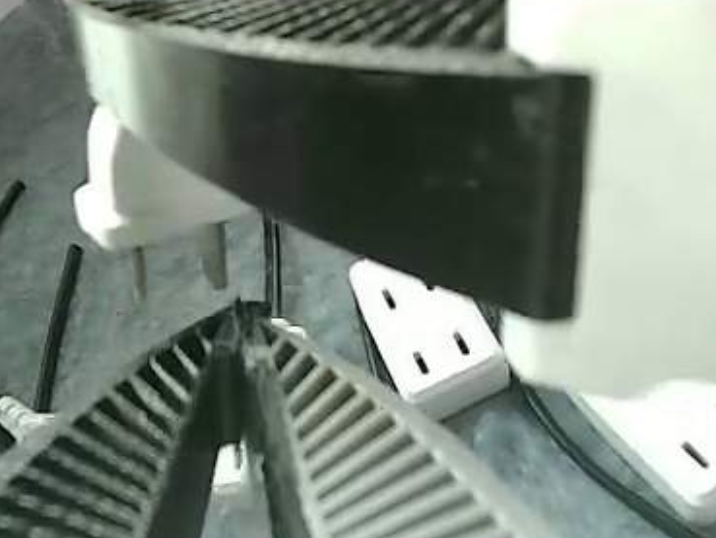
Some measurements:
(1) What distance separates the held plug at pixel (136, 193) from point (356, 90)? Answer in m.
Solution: Roughly 0.057 m.
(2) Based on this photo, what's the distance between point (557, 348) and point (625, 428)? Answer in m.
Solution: I'd say 0.162 m.
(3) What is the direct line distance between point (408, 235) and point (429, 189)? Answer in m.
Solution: It's about 0.004 m.
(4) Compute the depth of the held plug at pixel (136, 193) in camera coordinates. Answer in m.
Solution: Roughly 0.110 m.
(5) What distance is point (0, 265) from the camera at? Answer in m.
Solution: That's 0.345 m.
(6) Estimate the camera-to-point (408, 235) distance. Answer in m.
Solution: I'd estimate 0.063 m.
